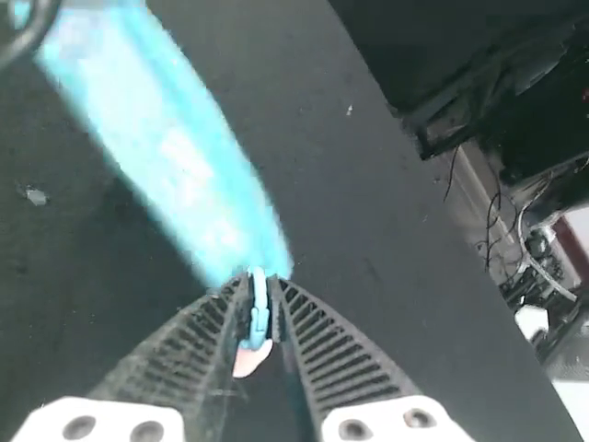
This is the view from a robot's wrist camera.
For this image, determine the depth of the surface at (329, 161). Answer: around 0.414 m
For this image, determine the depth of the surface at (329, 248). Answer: around 0.385 m
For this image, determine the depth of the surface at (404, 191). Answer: around 0.438 m
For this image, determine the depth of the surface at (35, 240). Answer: around 0.296 m
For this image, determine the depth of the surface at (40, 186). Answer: around 0.307 m
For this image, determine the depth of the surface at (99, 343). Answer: around 0.293 m
